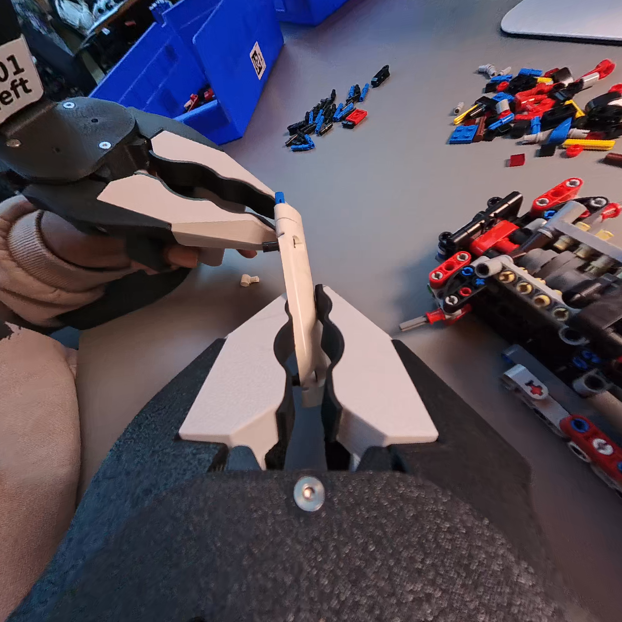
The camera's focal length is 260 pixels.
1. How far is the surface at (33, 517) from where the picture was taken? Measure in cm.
16.3
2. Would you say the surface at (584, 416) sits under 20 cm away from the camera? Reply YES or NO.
YES
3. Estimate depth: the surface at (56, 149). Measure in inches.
5.5
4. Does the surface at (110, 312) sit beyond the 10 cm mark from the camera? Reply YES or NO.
YES
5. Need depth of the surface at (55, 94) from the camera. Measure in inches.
138.5
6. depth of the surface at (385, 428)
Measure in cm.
6.5
